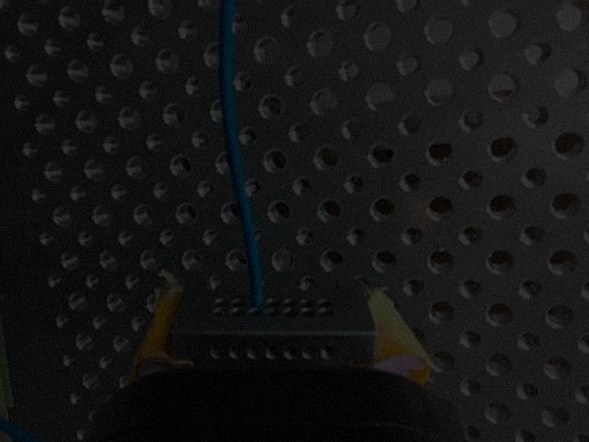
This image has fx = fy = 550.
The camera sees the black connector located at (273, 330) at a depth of 11.5 centimeters.
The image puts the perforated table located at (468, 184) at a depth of 20.2 centimeters.
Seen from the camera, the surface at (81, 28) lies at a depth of 21.9 centimeters.
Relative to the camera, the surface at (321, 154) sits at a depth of 21.1 centimeters.
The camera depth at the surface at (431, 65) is 19.4 centimeters.
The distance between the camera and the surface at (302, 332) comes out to 11.4 centimeters.
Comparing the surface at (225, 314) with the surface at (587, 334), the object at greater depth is the surface at (587, 334).
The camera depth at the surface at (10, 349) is 26.7 centimeters.
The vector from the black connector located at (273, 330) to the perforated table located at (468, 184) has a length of 11.5 centimeters.
